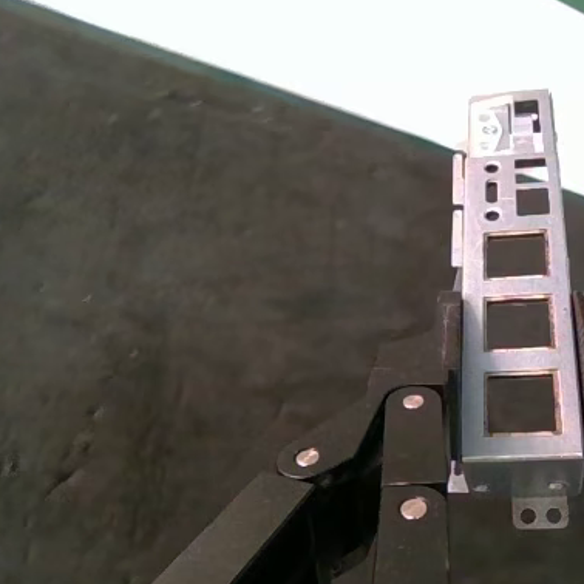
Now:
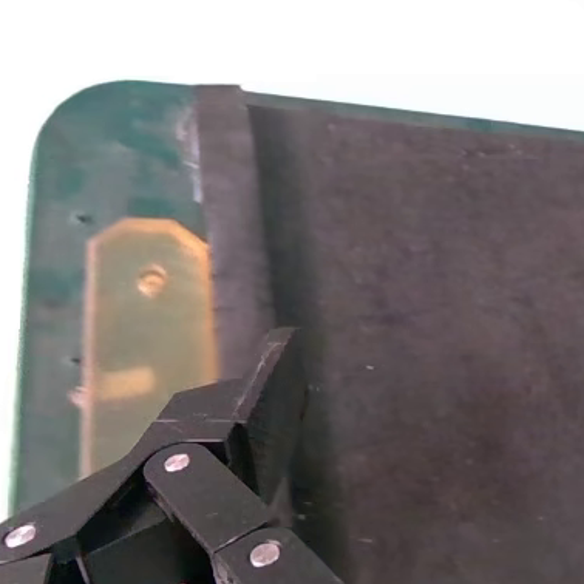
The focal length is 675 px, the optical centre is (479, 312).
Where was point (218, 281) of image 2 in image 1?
out of view
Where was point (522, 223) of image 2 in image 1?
[220, 209]
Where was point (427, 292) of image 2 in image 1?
out of view
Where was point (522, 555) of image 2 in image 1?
out of view
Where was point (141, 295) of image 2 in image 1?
out of view
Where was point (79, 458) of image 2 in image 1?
out of view
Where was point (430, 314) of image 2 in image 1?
out of view
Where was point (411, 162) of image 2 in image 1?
[50, 80]
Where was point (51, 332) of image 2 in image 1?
out of view
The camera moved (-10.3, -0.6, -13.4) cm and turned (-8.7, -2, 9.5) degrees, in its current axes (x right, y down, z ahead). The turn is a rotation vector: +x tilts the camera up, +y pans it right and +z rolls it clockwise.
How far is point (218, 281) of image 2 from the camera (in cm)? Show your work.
Same point in image 1: out of view, so can't triangulate
Estimated depth ~ 25.5 cm
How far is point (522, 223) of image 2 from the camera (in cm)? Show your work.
Same point in image 1: (220, 209)
Lens distortion: small
With the camera's turn undone = (220, 209) rotated by (8.7, 2, -9.5) degrees = (217, 147)
Parallax in x = 217 - 522 = -305 px
Pixels from centre = 217 - 479 = -262 px
Depth = (focal length * move right - pixels from centre * move ahead) / parallax = (675 * (-10.3) - (-262) * (-13.4)) / (-305) = (-6952.5 - 3510.8) / (-305) = -10463.3 / (-305) = 34.3 cm
